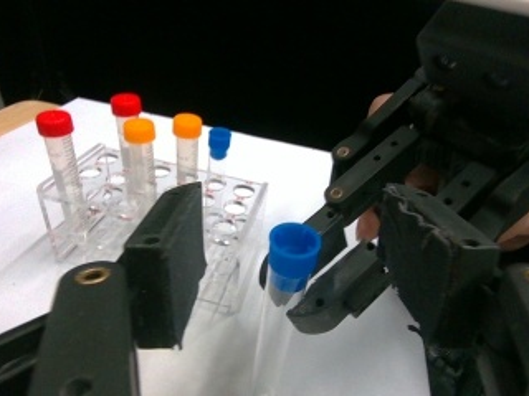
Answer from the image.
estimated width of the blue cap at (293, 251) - 1.4 centimetres
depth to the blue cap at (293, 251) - 11.8 centimetres
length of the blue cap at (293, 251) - 2.2 centimetres
